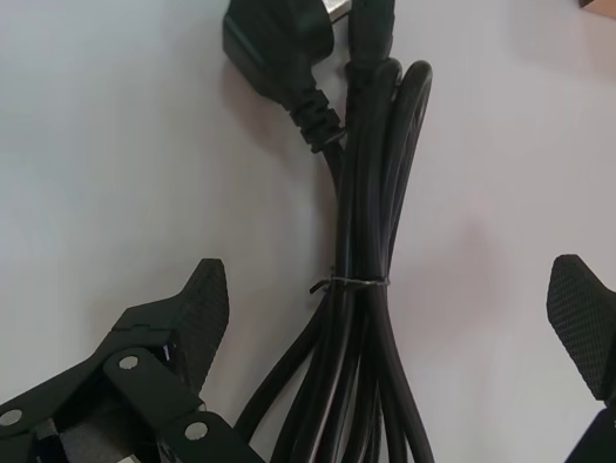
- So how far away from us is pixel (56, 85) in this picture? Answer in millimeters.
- Pixel (56, 85) sits about 164 mm away.
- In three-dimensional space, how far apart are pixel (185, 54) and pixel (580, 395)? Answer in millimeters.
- Approximately 214 mm.
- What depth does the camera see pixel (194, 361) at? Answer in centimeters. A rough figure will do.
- 12 cm from the camera.
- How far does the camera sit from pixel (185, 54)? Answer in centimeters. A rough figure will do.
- Estimated at 18 cm.
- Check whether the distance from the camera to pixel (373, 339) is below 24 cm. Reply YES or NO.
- YES
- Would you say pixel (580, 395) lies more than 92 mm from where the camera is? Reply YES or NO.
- YES
